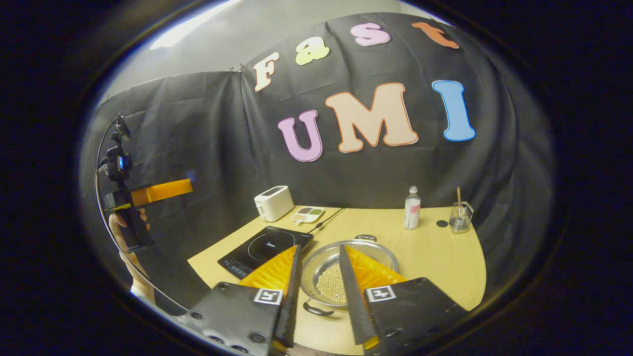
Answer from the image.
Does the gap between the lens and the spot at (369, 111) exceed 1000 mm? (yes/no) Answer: No.
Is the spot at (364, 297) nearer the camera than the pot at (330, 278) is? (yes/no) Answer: Yes.
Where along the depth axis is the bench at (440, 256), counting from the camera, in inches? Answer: 13.1 in.
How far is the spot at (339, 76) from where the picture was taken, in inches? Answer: 23.7 in.
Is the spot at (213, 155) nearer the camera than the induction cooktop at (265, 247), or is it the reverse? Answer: The induction cooktop at (265, 247).
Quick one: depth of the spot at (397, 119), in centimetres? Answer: 56.1 cm.
